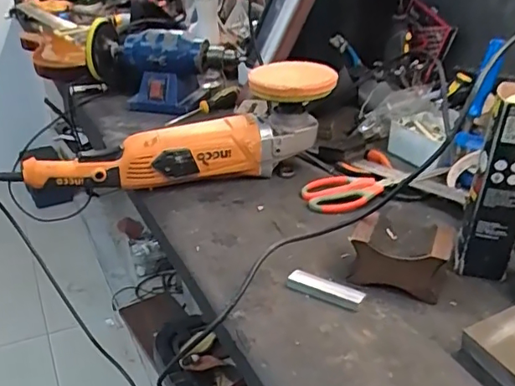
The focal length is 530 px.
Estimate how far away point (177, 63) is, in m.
1.01
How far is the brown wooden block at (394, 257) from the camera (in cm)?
56.2
